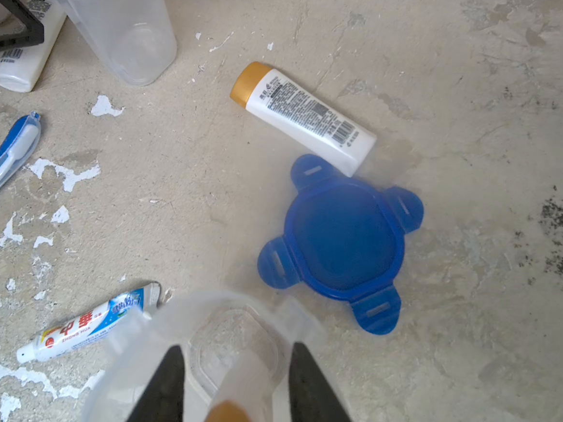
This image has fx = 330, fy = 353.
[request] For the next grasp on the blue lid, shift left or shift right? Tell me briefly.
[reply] I'd say right.
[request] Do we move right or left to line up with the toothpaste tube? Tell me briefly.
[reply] The toothpaste tube? left.
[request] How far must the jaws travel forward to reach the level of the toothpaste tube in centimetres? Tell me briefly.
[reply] Still 9.3 cm.
